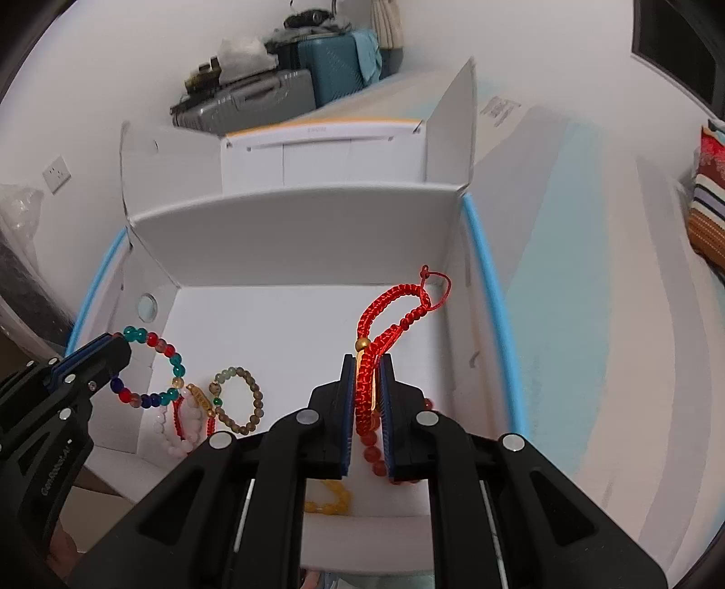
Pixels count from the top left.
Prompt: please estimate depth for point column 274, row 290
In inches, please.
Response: 11.5

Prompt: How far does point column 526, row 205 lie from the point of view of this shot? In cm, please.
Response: 39.0

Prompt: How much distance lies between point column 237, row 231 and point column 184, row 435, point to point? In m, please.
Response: 0.204

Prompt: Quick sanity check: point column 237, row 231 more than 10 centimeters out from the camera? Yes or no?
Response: yes

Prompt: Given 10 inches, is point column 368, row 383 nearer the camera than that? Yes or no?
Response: yes

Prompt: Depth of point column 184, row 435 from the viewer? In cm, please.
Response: 20.1

